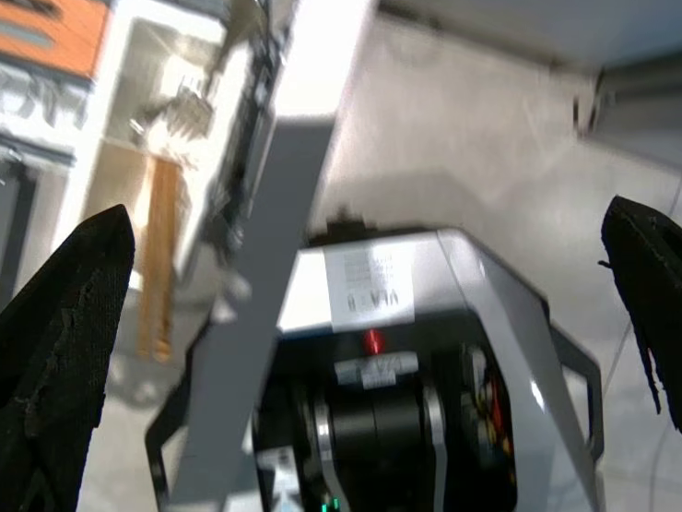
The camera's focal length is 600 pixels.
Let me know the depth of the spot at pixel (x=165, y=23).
36 centimeters
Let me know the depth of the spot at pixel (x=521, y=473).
73 centimeters
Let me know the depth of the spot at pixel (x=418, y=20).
89 centimeters
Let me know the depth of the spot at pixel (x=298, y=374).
73 centimeters
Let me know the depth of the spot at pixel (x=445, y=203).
96 centimeters
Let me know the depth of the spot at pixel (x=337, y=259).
73 centimeters
